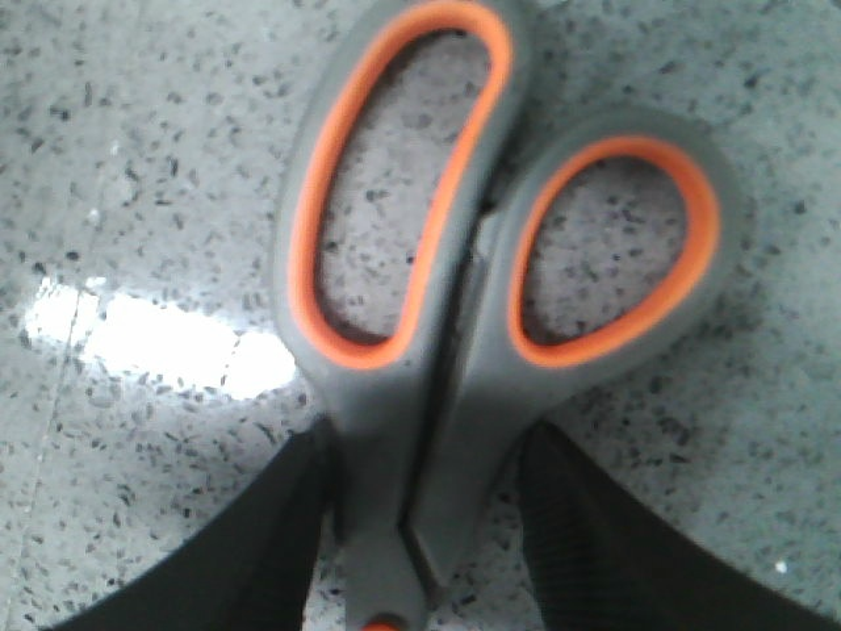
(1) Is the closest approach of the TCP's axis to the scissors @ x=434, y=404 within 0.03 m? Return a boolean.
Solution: true
